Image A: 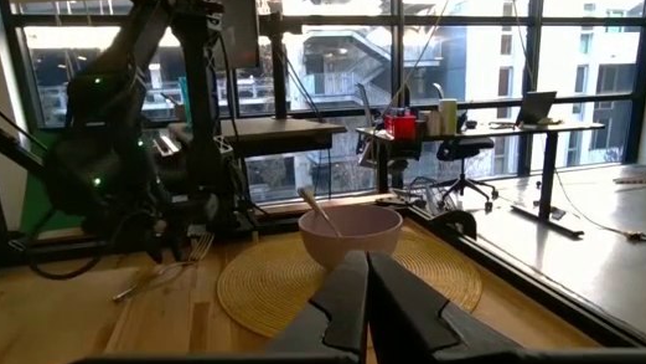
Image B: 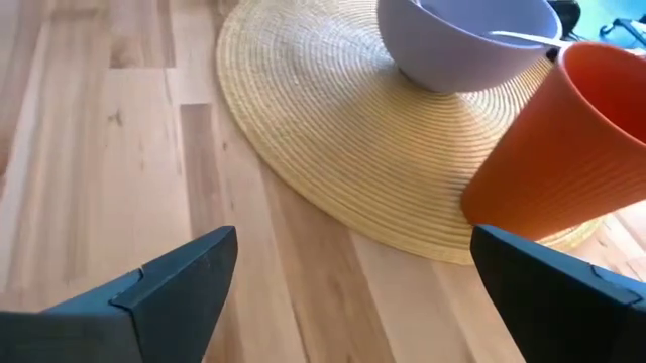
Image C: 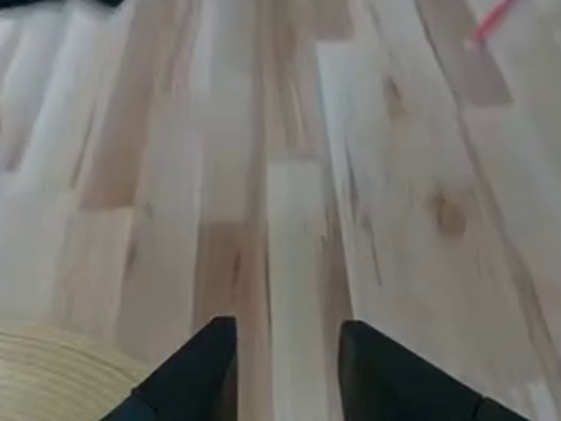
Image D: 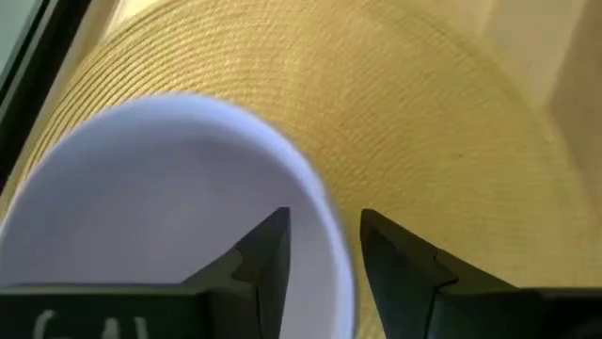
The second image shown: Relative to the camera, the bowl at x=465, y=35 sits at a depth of 214 millimeters.
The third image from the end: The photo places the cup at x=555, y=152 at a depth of 155 millimeters.
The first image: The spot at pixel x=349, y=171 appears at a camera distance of 3627 millimeters.
